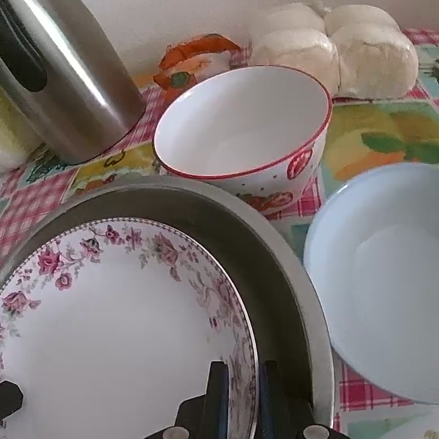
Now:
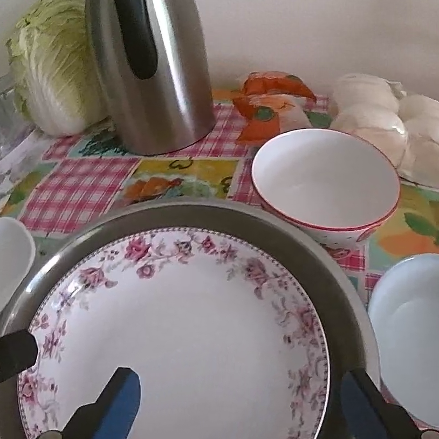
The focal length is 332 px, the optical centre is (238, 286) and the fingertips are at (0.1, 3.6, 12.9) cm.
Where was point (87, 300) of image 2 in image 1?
[17, 327]
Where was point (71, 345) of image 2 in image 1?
[11, 376]
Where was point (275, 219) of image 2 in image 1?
[181, 182]
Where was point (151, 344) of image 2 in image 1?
[86, 356]
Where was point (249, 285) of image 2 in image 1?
[163, 266]
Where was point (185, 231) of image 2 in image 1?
[86, 227]
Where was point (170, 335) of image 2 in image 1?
[98, 342]
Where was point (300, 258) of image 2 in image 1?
[213, 219]
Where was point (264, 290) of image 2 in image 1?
[179, 269]
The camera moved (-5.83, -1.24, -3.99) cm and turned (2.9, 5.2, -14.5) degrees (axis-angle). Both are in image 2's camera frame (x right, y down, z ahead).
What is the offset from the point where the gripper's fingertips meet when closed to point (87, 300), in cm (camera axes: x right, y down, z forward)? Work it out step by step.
Match in image 1: (17, 327)
Lens distortion: too large to triangulate
Depth by eye ≈ 20.7 cm
Right of the camera ≈ -10.1 cm
Down from the camera ≈ 1.0 cm
From the fingertips = (right, down, depth) − fingertips = (-10.1, 1.0, 20.7) − (0.1, 3.6, 12.9) = (-10.2, -2.6, 7.8) cm
Between the fingers? no
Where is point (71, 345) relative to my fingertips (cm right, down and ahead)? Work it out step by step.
Match in image 1: (11, 376)
Lens distortion: too large to triangulate
Depth by eye ≈ 19.6 cm
Right of the camera ≈ -11.0 cm
Down from the camera ≈ 3.9 cm
From the fingertips = (right, down, depth) − fingertips = (-11.0, 3.9, 19.6) − (0.1, 3.6, 12.9) = (-11.1, 0.3, 6.7) cm
Between the fingers? no
